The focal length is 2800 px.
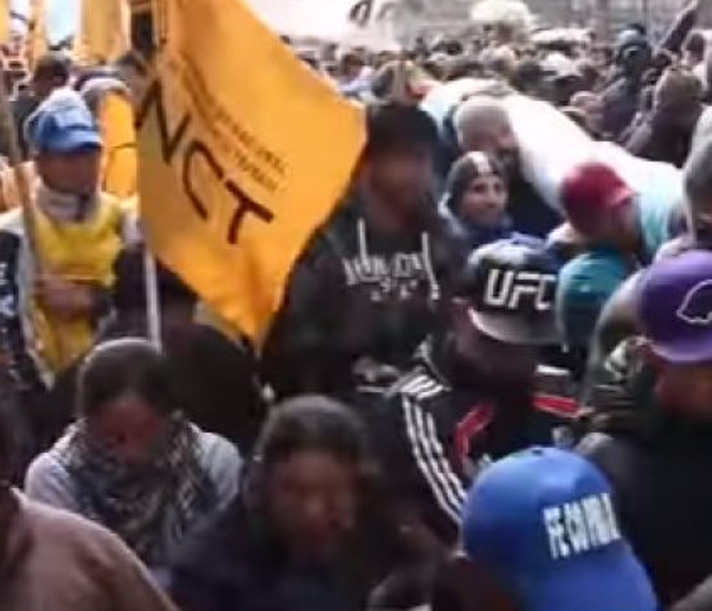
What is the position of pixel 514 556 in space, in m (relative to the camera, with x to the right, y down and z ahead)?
(0.19, 0.30, 3.37)

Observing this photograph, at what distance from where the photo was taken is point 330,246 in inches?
274

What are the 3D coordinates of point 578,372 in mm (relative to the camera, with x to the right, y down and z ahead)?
(517, 157, 6519)

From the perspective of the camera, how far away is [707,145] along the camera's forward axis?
566cm

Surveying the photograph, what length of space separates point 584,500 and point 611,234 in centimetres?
353

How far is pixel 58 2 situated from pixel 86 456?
18.8m

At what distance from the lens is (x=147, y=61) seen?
6.58 metres

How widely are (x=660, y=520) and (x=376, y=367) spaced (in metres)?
2.20

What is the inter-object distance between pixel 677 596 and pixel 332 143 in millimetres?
2108

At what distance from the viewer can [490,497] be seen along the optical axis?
11.3 feet

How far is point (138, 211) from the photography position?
6.70m

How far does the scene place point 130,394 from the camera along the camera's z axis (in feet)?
17.4

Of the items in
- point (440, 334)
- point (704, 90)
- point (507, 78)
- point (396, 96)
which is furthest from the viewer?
point (507, 78)

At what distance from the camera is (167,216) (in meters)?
6.45

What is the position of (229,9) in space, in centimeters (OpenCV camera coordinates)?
(-30, -70, 660)

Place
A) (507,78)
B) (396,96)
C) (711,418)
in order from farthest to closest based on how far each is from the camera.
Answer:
(507,78) → (396,96) → (711,418)

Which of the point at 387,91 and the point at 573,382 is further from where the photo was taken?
the point at 387,91

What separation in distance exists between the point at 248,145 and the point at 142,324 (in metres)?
0.57

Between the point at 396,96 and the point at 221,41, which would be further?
the point at 396,96

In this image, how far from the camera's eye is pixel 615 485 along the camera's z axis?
15.2 ft

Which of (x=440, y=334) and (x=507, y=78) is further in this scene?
(x=507, y=78)

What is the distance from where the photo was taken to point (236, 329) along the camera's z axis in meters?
6.46

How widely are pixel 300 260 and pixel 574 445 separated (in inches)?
65.9
